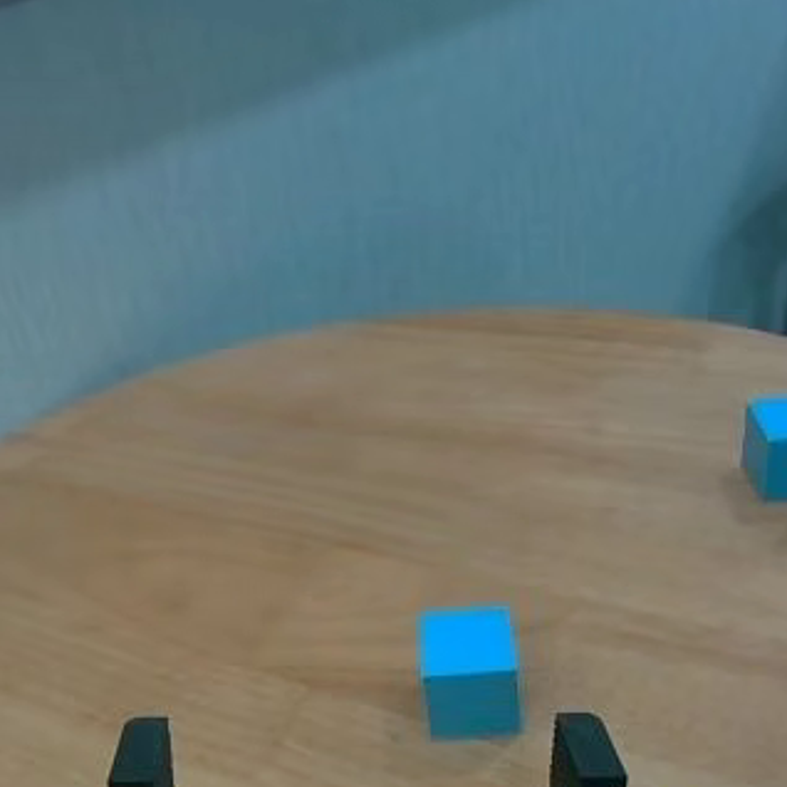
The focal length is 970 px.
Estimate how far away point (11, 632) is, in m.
0.408
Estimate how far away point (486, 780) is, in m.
0.305
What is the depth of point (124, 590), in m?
0.419
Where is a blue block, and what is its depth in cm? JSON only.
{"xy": [468, 642], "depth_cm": 31.5}
